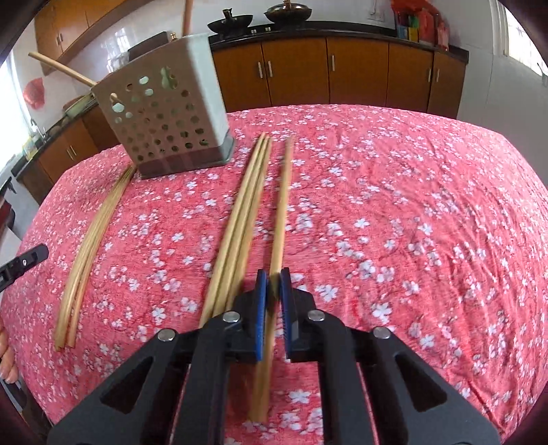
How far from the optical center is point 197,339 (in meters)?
0.070

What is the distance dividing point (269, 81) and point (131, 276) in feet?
4.274

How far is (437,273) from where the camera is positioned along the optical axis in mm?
111

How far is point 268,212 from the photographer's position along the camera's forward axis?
16.7 centimetres

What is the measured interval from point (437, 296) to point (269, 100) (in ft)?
4.477

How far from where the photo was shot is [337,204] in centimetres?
16.3

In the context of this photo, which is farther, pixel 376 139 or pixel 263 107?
pixel 263 107

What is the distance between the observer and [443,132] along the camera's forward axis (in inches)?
9.18

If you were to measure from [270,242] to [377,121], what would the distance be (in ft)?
0.799

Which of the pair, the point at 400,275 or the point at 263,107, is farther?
the point at 263,107

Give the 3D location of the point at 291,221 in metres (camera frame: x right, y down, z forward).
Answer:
(0.014, -0.001, 0.159)

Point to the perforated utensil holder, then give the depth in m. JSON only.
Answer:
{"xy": [164, 113], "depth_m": 0.168}

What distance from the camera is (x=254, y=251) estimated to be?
0.147 m

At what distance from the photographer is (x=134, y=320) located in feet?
0.391

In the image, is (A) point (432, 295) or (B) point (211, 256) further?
(B) point (211, 256)

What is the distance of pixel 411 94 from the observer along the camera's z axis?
104.8cm

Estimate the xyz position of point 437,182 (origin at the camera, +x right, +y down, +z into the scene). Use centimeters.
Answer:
(16.7, -4.1, 16.6)

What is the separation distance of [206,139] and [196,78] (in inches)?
2.65

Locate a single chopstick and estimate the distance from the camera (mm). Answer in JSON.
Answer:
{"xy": [279, 223], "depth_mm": 155}

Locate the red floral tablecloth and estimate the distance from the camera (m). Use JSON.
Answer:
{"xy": [394, 212], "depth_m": 0.150}
